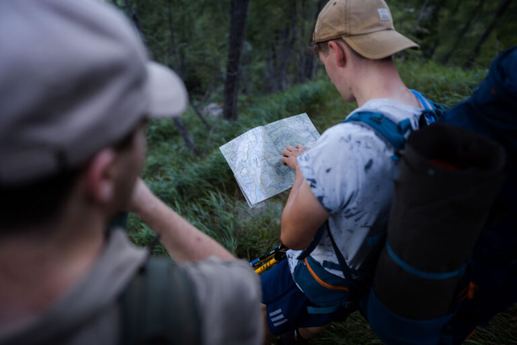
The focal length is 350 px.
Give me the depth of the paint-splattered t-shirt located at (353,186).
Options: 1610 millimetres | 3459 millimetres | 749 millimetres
749 millimetres
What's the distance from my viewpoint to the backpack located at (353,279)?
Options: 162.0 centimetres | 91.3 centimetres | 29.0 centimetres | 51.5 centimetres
91.3 centimetres
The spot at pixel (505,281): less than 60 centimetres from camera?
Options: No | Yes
No
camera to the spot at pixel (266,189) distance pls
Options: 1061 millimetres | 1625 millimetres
1061 millimetres
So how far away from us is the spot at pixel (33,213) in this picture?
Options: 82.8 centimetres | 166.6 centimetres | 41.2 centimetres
41.2 centimetres
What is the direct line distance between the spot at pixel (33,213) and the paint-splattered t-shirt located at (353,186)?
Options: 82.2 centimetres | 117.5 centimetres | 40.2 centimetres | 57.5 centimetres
57.5 centimetres
